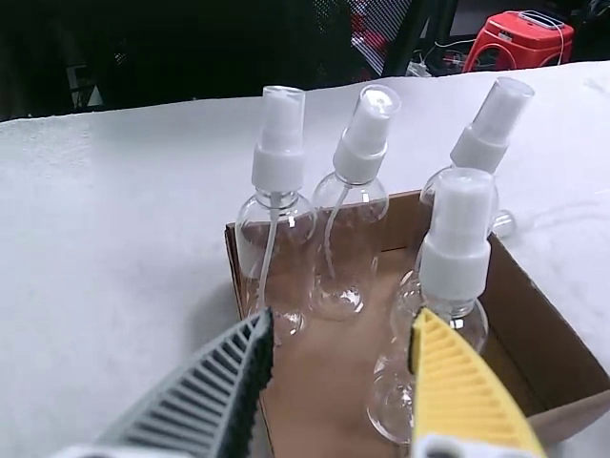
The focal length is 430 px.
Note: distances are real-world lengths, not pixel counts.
the spot at (x=379, y=267) ↔ the spot at (x=465, y=216) distance = 187mm
the spot at (x=136, y=156) range from camera = 412mm
closer one (the spot at (x=465, y=216), the spot at (x=210, y=34)) = The spot at (x=465, y=216)
range to the spot at (x=433, y=219) = 147mm
the spot at (x=274, y=108) distance from viewpoint = 175mm
the spot at (x=348, y=335) distance from viewpoint = 278mm
estimated depth of the spot at (x=379, y=267) = 320mm
